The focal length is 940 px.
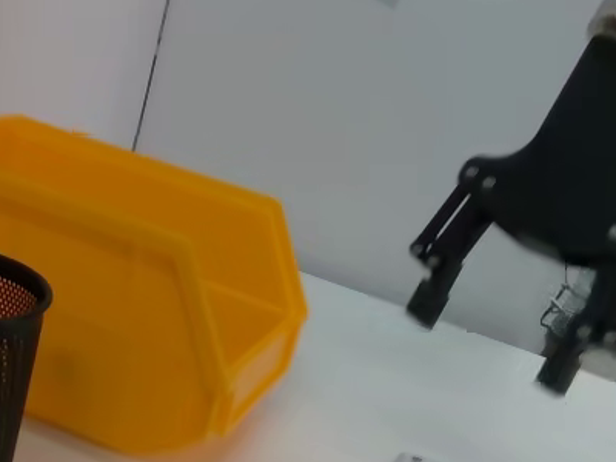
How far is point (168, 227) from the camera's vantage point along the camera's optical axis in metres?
0.550

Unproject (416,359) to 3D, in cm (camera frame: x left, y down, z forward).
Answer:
(-8.0, 9.5, 70.1)

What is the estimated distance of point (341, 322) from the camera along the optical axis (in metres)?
0.737

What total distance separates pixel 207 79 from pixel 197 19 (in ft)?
0.185

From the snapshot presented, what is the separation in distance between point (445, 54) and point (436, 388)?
31.0cm

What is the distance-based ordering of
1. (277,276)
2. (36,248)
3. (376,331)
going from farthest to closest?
1. (376,331)
2. (277,276)
3. (36,248)

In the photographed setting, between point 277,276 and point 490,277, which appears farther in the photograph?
point 490,277

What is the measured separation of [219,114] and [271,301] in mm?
379

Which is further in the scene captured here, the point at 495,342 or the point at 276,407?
the point at 495,342

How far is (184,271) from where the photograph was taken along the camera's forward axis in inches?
16.23

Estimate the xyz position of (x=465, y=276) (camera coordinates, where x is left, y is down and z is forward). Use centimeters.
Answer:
(-13.9, 4.0, 84.2)

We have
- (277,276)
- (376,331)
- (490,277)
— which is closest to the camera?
(277,276)

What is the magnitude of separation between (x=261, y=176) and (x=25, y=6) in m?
0.289

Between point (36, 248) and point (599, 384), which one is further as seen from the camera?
point (599, 384)

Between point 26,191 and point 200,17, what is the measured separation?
482 millimetres

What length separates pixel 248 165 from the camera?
0.881 meters

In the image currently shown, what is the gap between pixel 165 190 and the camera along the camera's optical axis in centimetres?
54.7

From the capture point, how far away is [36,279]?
35.9 centimetres

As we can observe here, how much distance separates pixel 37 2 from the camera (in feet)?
2.213

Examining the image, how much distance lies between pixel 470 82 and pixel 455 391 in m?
0.289

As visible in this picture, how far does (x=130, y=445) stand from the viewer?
0.447 meters

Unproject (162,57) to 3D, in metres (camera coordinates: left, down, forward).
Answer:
(0.139, -0.166, 0.888)

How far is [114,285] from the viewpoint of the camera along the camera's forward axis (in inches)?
16.76
